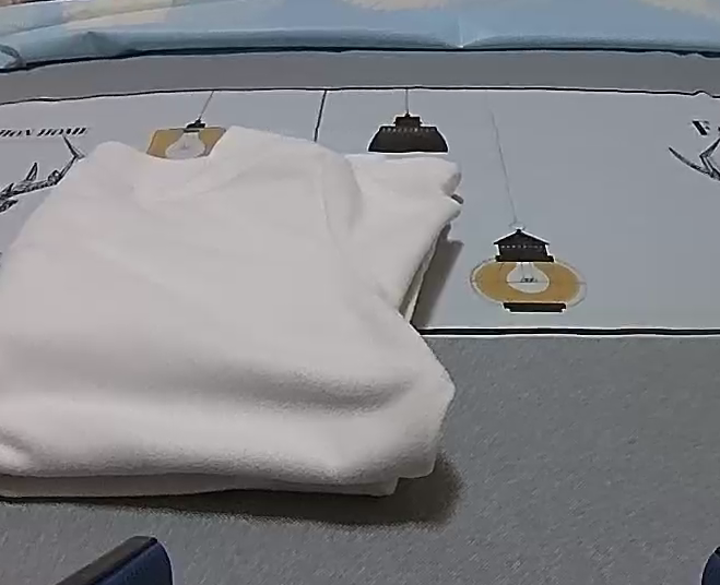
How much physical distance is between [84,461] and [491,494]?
17.3cm

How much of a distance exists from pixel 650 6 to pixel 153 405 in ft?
2.323

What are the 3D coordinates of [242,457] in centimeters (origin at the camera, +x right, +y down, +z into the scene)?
(-4.8, 6.5, 32.1)

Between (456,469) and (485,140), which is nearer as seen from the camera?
(456,469)

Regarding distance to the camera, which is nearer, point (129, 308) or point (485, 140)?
point (129, 308)

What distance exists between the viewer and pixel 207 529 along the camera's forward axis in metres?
0.325

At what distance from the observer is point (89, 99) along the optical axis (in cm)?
68.3

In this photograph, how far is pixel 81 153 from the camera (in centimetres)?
60.4

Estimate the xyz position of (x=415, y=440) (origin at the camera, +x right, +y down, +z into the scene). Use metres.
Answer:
(0.021, 0.056, 0.305)

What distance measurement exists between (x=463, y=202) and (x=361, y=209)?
0.350ft

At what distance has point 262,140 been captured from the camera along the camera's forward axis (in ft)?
1.674

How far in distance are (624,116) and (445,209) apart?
0.862 ft

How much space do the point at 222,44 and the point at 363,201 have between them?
1.291ft

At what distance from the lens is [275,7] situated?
2.636ft

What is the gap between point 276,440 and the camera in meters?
0.322

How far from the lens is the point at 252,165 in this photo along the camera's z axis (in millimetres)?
488

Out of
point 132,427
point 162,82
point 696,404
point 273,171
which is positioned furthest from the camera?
point 162,82

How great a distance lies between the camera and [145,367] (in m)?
0.345

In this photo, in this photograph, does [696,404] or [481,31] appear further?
[481,31]

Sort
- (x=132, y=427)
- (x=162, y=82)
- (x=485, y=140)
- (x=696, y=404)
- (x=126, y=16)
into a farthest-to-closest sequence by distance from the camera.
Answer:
(x=126, y=16), (x=162, y=82), (x=485, y=140), (x=696, y=404), (x=132, y=427)

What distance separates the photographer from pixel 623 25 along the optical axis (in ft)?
2.521

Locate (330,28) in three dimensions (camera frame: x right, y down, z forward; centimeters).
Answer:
(-3.1, -25.4, 76.2)

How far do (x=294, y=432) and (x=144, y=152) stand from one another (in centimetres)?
34.7
